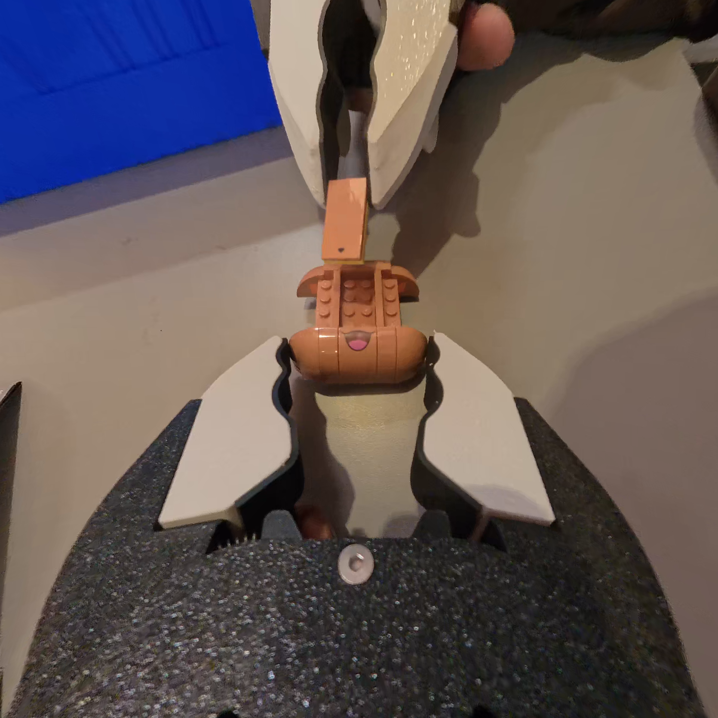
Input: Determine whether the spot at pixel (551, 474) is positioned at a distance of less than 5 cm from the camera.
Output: no
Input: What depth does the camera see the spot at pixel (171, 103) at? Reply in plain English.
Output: 18.4 cm or so.
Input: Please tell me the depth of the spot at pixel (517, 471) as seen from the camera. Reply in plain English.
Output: Roughly 6.9 cm.
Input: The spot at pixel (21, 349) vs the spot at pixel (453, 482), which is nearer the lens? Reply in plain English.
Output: The spot at pixel (453, 482) is the nearer one.
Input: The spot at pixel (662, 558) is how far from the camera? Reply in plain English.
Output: 11.8 cm from the camera.
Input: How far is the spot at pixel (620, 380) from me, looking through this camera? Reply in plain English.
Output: Roughly 14.0 cm.
